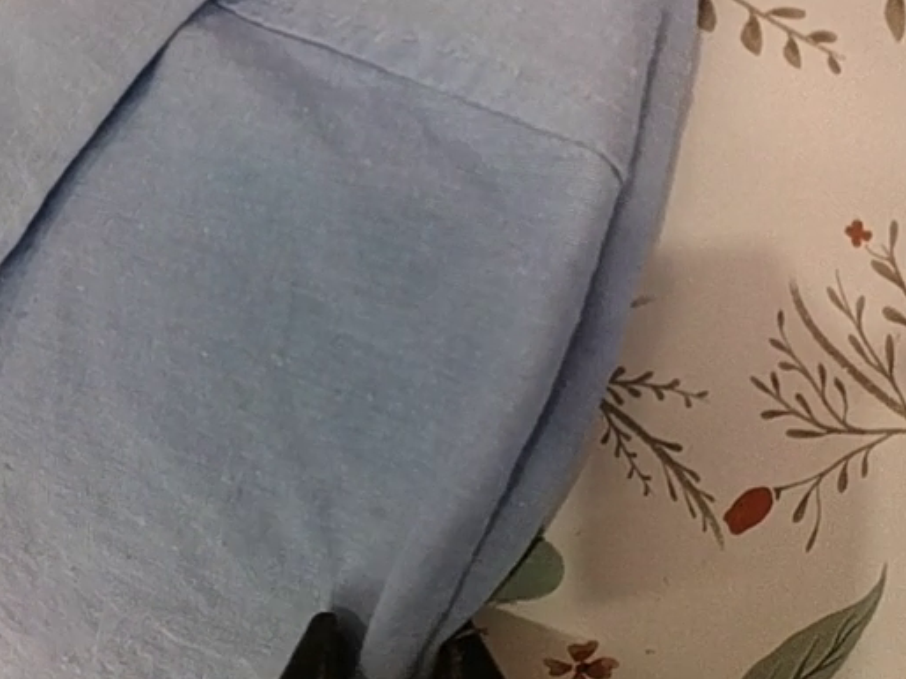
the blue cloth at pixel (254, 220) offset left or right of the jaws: Left by 1 inch.
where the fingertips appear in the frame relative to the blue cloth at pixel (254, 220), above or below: Below.
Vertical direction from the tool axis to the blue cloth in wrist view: Up.
